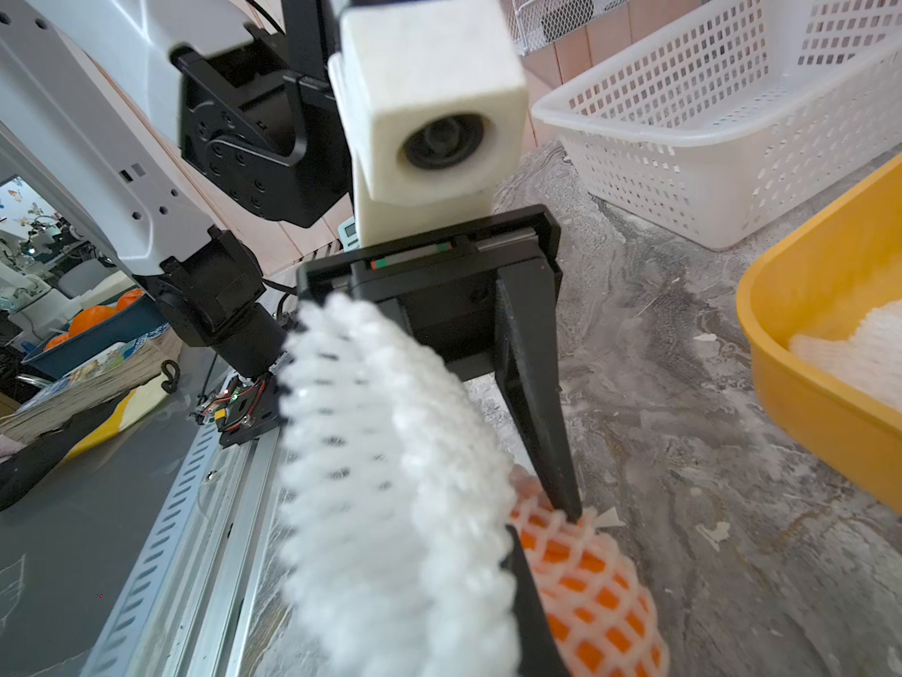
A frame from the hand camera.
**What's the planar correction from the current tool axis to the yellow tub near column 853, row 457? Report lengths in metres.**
It's 0.144 metres right and 0.021 metres down.

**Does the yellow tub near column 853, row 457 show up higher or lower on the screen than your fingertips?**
In the image, the yellow tub near column 853, row 457 appears higher than the fingertips.

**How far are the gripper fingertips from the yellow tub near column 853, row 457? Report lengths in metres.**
It measures 0.155 metres.

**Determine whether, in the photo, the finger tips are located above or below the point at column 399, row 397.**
In the photo, the finger tips are below the point at column 399, row 397.

